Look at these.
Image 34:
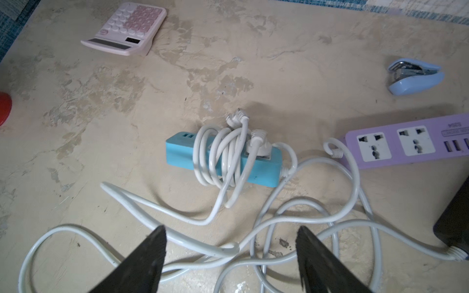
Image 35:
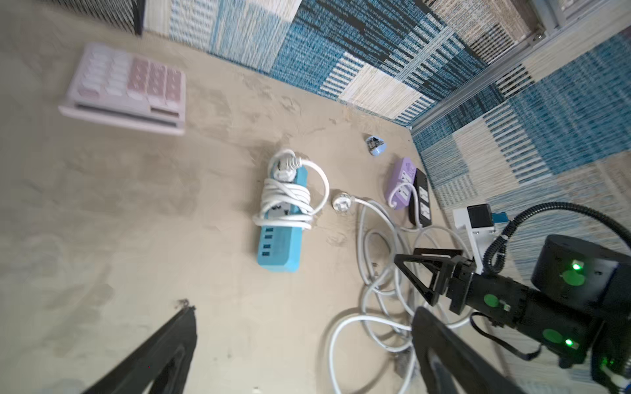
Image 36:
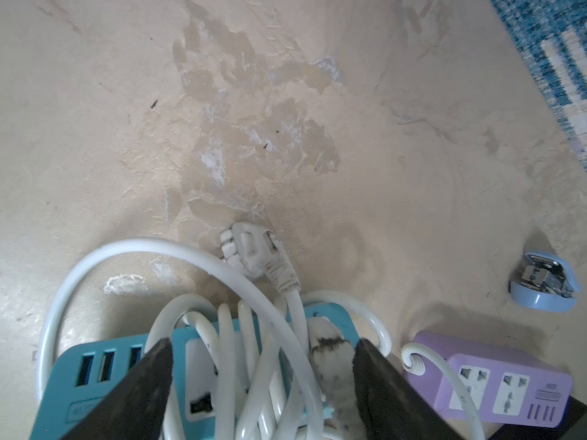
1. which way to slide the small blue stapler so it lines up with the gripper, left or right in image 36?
Left
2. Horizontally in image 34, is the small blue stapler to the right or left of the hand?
Right
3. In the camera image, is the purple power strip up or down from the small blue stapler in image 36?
Down
